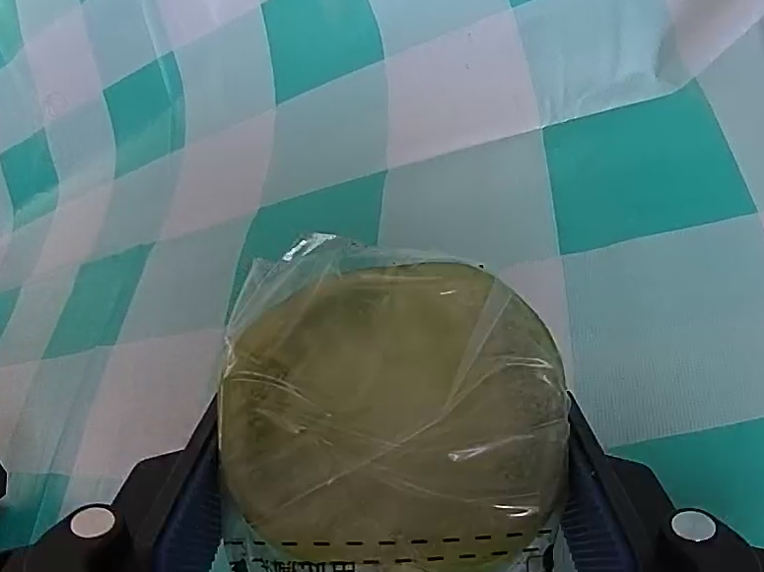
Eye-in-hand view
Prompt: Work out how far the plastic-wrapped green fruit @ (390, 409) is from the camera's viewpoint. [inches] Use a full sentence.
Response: The plastic-wrapped green fruit @ (390, 409) lies at roughly 4 in from the camera.

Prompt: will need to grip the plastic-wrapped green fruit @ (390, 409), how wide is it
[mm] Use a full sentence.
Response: Width-wise, the plastic-wrapped green fruit @ (390, 409) comes in at 59 mm.

